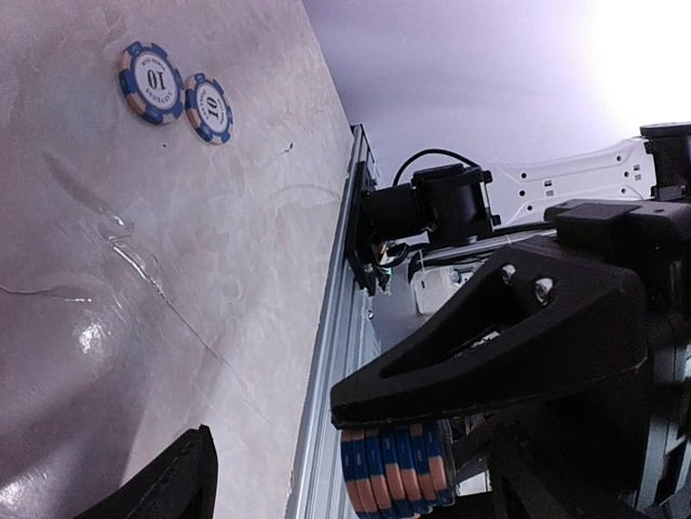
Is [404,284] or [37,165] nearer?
[37,165]

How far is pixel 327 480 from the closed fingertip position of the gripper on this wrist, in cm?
15.6

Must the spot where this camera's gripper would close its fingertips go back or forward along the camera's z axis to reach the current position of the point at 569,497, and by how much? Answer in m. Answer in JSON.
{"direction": "back", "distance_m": 0.040}

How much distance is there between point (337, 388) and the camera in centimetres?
9.9

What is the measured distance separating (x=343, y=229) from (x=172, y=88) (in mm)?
248

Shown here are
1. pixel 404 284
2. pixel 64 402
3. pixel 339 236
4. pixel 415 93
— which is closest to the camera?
pixel 64 402

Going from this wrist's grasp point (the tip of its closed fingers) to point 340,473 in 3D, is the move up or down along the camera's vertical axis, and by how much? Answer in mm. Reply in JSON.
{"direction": "down", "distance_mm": 100}

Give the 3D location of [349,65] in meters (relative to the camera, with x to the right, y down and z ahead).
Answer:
(0.003, -0.287, 0.515)

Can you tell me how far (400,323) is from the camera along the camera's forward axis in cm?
54.5

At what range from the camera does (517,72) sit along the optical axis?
1.612 feet

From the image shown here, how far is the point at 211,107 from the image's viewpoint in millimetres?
176

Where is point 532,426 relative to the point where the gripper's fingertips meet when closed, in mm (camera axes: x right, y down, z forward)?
(66, 9, 23)

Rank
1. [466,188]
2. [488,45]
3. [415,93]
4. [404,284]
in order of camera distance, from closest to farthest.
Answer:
1. [466,188]
2. [488,45]
3. [415,93]
4. [404,284]

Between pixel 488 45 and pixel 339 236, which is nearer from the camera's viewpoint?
pixel 339 236

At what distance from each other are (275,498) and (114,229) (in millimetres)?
144

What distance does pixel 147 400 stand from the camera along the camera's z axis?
0.356ft

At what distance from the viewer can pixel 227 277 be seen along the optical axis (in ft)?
0.561

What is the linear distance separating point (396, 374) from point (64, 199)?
0.110 meters

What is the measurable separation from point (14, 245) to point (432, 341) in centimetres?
11.8

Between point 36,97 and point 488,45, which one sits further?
point 488,45

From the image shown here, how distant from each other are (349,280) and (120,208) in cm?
25.9

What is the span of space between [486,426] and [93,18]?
0.212 meters

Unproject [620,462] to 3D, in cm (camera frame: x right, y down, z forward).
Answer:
(7.9, 5.9, 8.0)

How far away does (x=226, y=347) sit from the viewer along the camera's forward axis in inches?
6.25

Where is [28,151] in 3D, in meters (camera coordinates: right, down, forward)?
(-0.091, -0.031, 0.079)

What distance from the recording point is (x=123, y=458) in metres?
0.091

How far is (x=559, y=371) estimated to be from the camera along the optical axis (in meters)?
0.072
